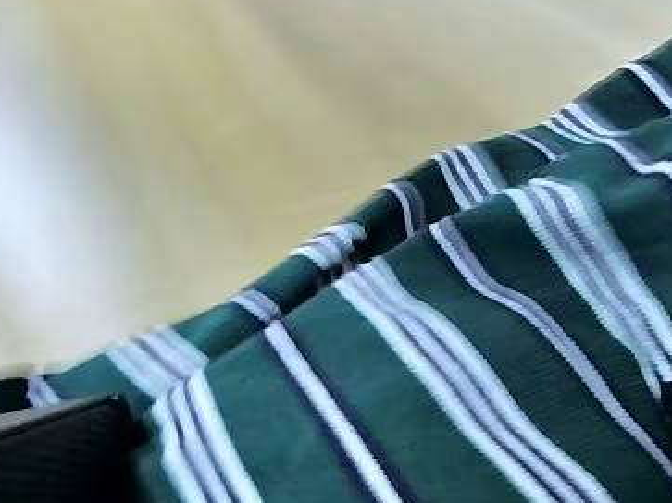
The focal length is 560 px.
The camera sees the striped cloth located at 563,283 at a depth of 95 mm.
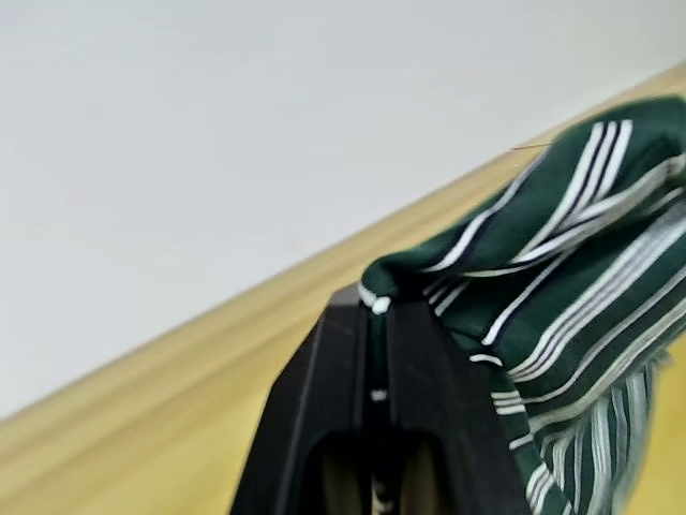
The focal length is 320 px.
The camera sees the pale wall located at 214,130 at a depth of 468 mm.
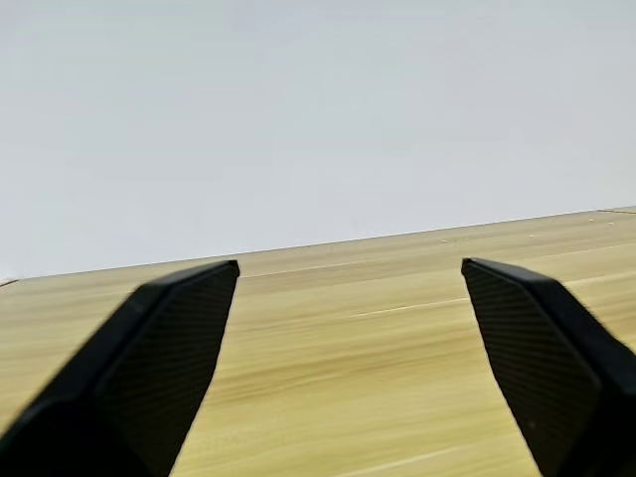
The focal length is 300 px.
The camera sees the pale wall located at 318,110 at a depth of 552 mm.
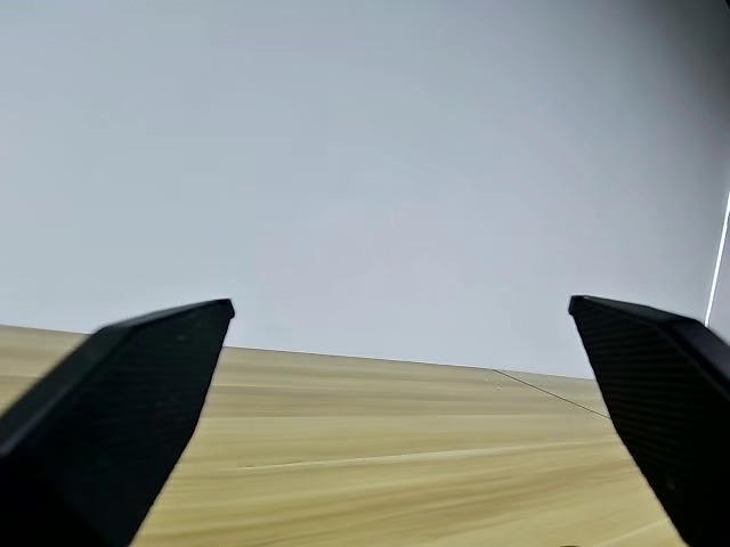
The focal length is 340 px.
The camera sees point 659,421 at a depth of 66 mm.
